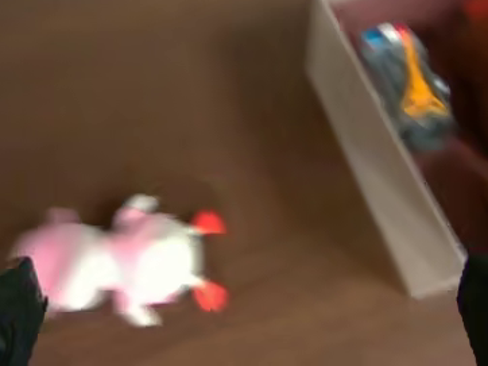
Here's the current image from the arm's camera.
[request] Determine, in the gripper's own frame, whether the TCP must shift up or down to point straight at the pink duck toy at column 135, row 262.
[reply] down
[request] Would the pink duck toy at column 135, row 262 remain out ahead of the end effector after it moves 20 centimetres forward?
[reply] no
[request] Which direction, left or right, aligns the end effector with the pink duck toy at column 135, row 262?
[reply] left
